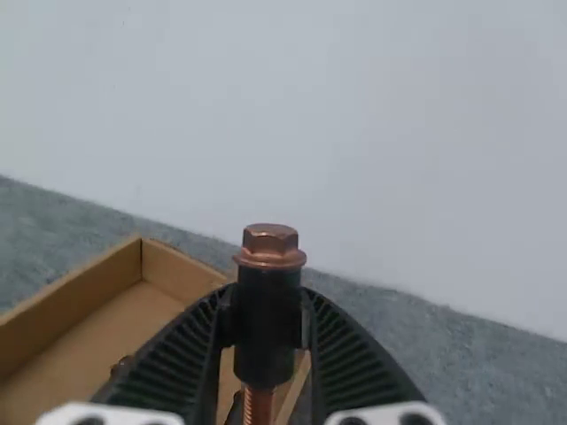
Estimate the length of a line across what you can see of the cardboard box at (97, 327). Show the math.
Actual size ≈ 6.2 cm
Opposite edges: (64, 276), (118, 358)
Size in the image = sqrt((118 - 64)^2 + (358 - 276)^2) = 98 px
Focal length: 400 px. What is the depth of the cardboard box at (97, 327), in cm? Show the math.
Depth = focal length * actual size / size in the image = 400 * 6.2 / 98 = 25.3 cm
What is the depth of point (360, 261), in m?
0.372
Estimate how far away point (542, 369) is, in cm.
35.6
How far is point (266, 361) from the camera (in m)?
0.117
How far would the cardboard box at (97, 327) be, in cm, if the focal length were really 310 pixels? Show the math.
Depth = focal length * actual size / size in the image = 310 * 6.2 / 98 = 19.6 cm
